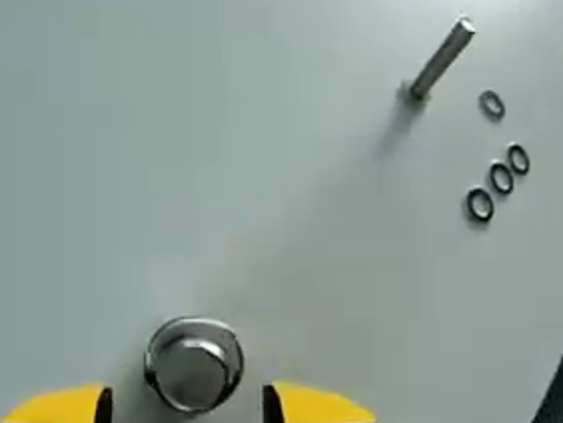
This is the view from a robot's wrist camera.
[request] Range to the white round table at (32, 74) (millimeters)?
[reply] 176 millimeters
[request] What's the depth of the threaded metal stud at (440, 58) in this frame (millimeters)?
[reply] 179 millimeters
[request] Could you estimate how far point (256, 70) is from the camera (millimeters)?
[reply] 200 millimeters
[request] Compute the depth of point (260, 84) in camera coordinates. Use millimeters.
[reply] 198 millimeters
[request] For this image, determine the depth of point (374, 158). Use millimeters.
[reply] 199 millimeters
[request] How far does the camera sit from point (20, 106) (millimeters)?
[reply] 170 millimeters
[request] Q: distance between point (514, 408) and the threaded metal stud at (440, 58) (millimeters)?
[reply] 176 millimeters
